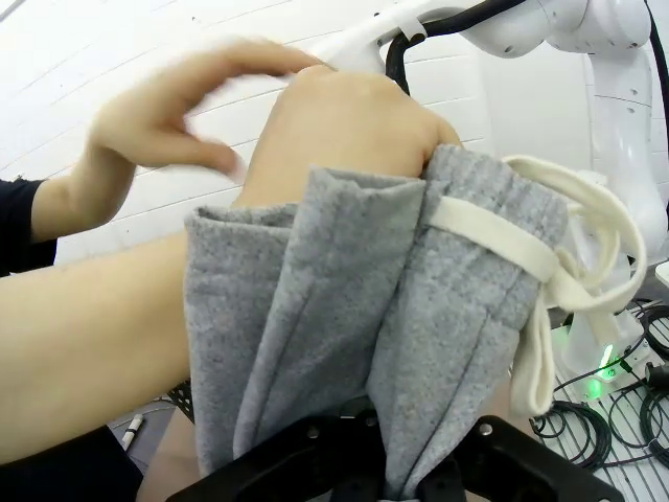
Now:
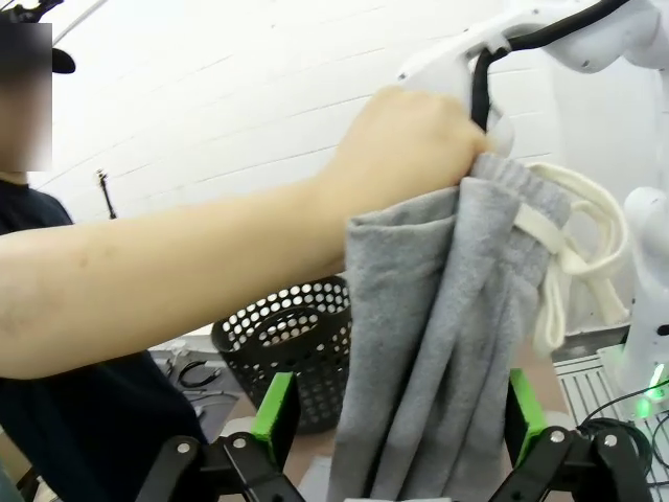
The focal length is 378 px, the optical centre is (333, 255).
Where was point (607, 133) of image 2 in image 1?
[537, 117]
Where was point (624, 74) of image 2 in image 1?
[555, 59]
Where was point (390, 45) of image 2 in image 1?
[314, 35]
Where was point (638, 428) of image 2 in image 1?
[592, 408]
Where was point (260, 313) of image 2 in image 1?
hidden
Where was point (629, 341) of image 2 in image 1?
[575, 323]
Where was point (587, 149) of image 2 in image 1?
[517, 133]
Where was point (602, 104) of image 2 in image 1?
[531, 88]
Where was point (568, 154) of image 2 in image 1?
[496, 139]
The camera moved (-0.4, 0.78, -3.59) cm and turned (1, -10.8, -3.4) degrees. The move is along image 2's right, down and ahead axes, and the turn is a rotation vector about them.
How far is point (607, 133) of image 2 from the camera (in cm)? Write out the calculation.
Match in image 1: (537, 117)
Lens distortion: too large to triangulate
Depth ≈ 128.6 cm
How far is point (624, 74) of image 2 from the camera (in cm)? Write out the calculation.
Match in image 1: (555, 59)
Lens distortion: too large to triangulate
Depth ≈ 115.5 cm
